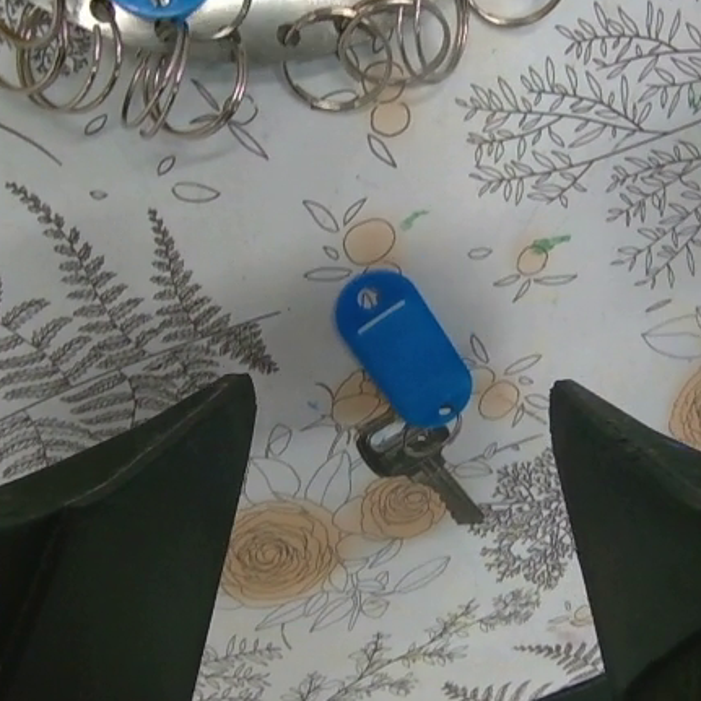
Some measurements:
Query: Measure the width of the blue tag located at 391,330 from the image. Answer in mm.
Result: 22 mm.
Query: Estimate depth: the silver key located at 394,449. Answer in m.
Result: 0.179 m.
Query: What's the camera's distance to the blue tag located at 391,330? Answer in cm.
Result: 16.1 cm.
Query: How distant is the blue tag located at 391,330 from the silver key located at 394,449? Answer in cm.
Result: 3.8 cm.
